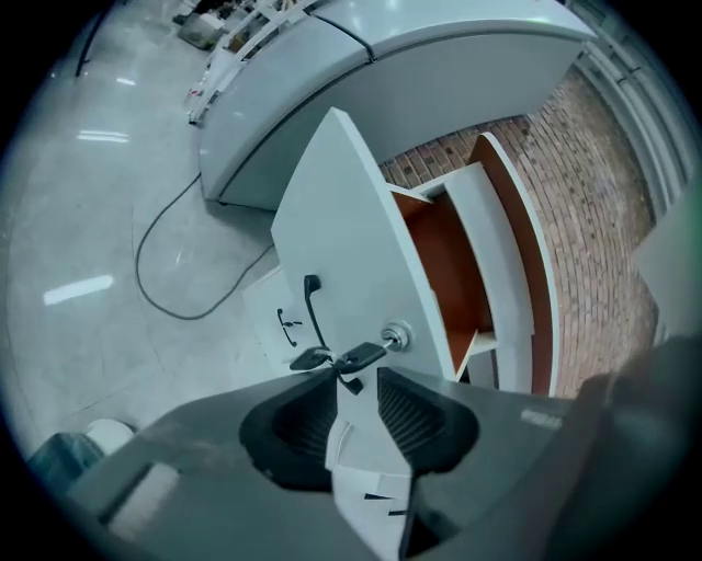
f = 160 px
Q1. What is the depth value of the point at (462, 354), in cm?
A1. Around 24.0 cm.

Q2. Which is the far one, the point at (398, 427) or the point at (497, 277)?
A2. The point at (497, 277).

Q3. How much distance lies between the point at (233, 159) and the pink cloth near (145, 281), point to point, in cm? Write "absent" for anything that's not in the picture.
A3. absent

